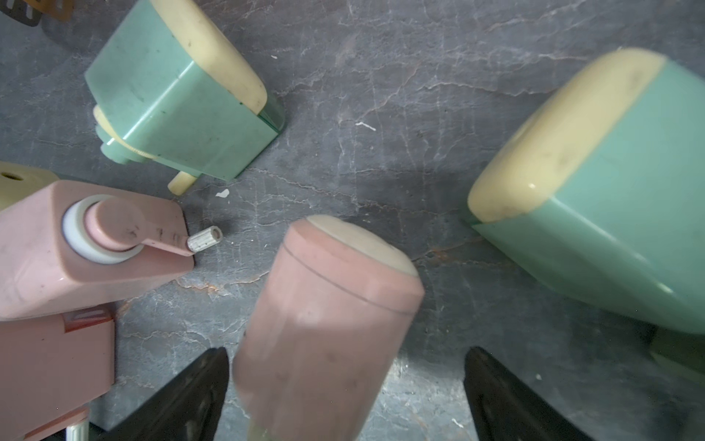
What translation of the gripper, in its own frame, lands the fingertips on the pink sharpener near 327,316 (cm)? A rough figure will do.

Left by 1cm, then up by 3cm, then back by 1cm

